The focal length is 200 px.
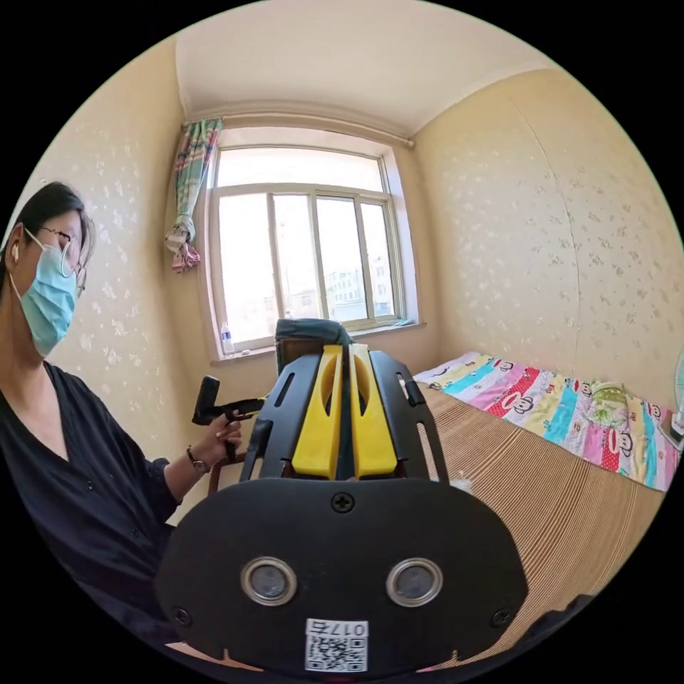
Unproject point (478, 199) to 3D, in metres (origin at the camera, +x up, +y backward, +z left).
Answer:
(1.196, -1.098, -1.119)

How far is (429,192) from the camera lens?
1509 mm

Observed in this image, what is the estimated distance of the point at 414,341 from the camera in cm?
176.3

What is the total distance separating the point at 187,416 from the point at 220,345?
0.558 m

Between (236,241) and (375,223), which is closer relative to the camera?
(236,241)

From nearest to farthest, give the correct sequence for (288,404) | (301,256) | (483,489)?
1. (288,404)
2. (483,489)
3. (301,256)

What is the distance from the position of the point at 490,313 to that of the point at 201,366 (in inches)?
86.97

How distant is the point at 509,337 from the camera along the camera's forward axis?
1196 mm

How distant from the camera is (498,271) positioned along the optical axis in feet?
3.839

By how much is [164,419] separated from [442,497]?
1299 mm

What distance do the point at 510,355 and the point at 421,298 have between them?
927 mm

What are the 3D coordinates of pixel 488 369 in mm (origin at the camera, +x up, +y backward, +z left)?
(-143, -1183, -1057)

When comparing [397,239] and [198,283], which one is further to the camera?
[397,239]

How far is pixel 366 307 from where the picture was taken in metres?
1.780

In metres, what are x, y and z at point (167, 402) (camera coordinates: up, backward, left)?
(-0.307, -0.883, 0.999)

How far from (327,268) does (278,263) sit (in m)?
0.407

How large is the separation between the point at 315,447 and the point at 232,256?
1.613m

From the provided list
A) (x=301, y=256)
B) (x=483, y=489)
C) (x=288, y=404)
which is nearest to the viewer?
(x=288, y=404)

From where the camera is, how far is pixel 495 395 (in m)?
0.885

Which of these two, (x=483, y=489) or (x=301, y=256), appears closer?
(x=483, y=489)

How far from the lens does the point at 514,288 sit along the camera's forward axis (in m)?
1.079

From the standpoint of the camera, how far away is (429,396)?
1.023m

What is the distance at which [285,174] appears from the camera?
1302 millimetres
